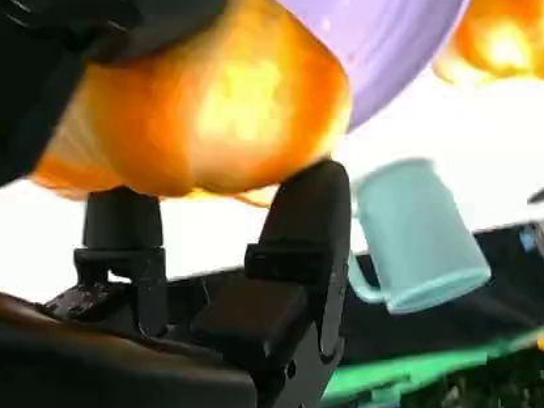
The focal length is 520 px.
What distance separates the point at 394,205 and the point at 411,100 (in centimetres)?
8.7

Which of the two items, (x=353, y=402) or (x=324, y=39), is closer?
(x=324, y=39)

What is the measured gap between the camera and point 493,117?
0.359 metres

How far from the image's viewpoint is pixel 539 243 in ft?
3.320

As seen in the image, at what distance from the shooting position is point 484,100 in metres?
0.336

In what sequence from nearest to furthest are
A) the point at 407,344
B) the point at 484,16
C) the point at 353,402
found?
the point at 484,16 → the point at 407,344 → the point at 353,402

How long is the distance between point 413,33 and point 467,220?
0.364 m

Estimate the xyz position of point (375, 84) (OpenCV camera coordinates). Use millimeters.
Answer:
(51, -58, 257)

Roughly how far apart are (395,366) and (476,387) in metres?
3.474

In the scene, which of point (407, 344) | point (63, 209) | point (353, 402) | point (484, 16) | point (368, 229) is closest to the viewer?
point (484, 16)

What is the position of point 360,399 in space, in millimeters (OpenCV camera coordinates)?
(216, 479, 1219)

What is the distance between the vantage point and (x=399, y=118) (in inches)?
12.85

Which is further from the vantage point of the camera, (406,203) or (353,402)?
(353,402)

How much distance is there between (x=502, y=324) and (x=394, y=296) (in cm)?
64.6

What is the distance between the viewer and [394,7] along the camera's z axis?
8.97 inches

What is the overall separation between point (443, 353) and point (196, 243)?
60.7 centimetres

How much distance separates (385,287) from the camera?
361mm

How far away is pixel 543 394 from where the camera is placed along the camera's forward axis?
12.316 ft

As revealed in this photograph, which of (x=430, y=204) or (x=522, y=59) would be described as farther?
(x=430, y=204)

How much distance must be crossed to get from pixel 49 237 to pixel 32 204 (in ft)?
0.152

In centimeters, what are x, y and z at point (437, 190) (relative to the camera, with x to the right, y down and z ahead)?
(12.1, -1.0, 37.8)

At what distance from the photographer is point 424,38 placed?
23.2 cm

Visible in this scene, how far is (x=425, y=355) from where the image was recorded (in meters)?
0.844
